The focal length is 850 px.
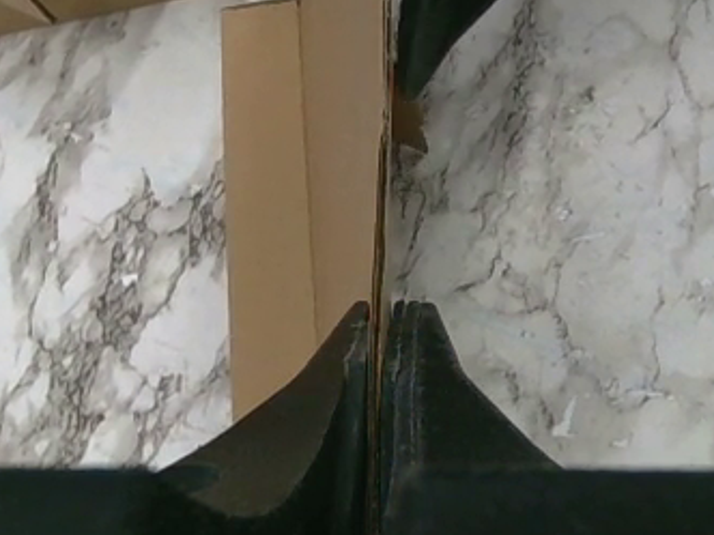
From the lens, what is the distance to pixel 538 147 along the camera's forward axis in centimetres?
40.5

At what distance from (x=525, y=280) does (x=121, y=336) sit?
19.9cm

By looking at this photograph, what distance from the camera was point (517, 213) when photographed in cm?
40.0

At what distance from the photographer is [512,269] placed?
15.55 inches

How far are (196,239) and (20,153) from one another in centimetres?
11.4

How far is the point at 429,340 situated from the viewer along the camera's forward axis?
0.401 ft

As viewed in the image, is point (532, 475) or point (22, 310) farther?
point (22, 310)

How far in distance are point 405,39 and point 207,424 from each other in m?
0.207

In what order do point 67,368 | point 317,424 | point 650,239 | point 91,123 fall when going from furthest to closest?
point 91,123 > point 67,368 > point 650,239 > point 317,424

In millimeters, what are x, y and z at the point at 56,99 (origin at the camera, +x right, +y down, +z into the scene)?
(-162, -91, 466)

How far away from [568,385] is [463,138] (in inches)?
5.13

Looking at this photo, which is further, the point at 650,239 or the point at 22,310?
the point at 22,310

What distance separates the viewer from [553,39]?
1.366ft

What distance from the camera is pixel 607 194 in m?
0.394

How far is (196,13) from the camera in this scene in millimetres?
461

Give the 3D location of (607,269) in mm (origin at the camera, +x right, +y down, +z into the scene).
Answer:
(117, 1, 386)

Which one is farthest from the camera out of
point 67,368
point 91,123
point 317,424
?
point 91,123

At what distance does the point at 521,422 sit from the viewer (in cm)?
37.9

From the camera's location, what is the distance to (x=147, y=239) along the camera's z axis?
0.436m

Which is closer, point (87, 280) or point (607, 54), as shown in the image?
point (607, 54)

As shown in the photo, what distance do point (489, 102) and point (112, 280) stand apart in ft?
0.685

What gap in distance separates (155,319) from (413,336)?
32.0 cm

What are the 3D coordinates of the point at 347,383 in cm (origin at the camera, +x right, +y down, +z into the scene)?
(-0.1, 1.4, 10.5)
